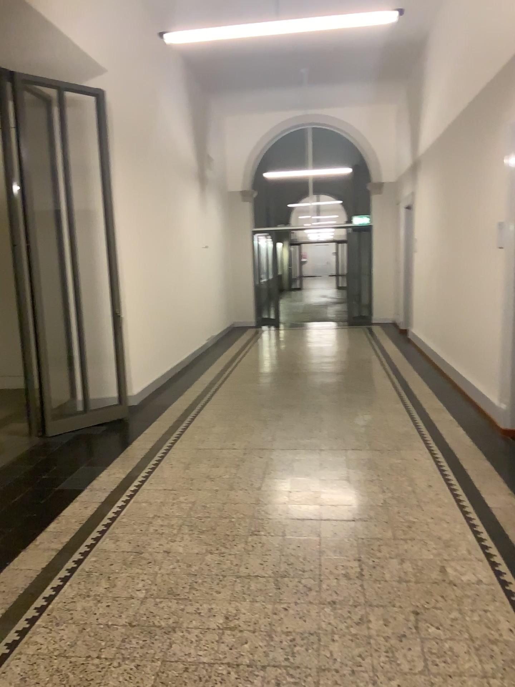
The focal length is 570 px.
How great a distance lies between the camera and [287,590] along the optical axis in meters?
2.60

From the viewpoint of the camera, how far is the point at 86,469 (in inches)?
165

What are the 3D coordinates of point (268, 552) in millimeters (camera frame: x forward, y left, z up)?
(2934, -61, -1117)

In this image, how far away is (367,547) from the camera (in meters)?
2.95

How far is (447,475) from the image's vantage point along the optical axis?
3.84m

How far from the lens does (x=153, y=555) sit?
2.95 m

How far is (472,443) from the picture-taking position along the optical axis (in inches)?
174

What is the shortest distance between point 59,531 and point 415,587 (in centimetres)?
196

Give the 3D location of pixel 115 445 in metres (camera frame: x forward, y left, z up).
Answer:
(4.71, 1.17, -0.91)

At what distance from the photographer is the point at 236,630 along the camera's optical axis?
7.68ft

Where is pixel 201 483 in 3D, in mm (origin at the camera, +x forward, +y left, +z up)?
(3867, 375, -999)

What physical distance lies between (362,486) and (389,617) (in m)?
1.37

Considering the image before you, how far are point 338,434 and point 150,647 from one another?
2771 millimetres

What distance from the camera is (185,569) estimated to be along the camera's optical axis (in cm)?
281

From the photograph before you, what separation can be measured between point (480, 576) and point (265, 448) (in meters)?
2.11

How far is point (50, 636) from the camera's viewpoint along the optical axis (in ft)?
7.74
